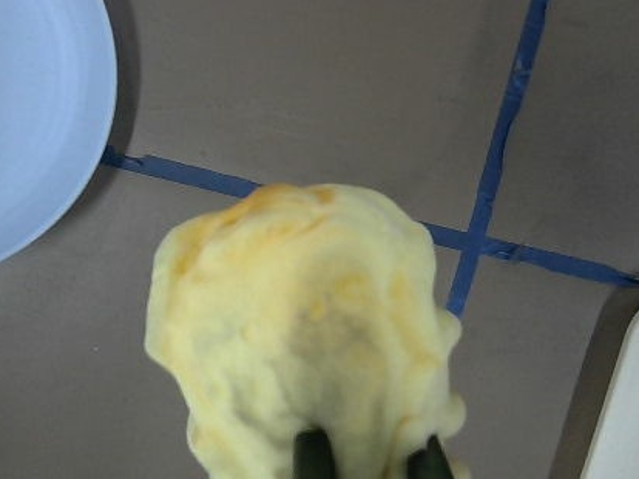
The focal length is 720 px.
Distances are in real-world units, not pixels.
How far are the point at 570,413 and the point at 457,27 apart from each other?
216 mm

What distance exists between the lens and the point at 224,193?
0.364 metres

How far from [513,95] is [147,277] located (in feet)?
0.684

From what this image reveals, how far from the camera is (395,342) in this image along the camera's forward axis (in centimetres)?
15.0

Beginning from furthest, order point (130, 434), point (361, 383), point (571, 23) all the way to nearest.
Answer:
point (130, 434) → point (571, 23) → point (361, 383)

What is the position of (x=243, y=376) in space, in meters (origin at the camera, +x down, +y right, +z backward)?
(0.028, -0.016, -0.150)

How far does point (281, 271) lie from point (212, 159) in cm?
21.9

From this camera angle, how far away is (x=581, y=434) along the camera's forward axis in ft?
1.314

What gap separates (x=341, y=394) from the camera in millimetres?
144

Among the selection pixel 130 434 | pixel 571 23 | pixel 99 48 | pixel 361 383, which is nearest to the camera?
pixel 361 383

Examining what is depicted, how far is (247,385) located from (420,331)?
0.039 meters

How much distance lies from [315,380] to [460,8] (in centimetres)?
25.8

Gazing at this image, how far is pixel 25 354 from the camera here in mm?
378

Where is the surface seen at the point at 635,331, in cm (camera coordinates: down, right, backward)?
(4.8, 16.4, -37.6)

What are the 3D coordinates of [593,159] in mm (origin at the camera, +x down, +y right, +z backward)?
(-41, 140, -369)

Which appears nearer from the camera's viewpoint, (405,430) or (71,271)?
(405,430)

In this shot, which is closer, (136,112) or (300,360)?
(300,360)

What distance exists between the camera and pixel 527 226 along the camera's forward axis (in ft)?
1.228

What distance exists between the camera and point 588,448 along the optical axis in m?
0.403

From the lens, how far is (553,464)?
40.3 cm

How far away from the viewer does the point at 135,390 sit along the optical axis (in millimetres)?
384

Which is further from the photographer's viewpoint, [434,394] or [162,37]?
[162,37]

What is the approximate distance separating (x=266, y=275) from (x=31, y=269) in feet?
0.840
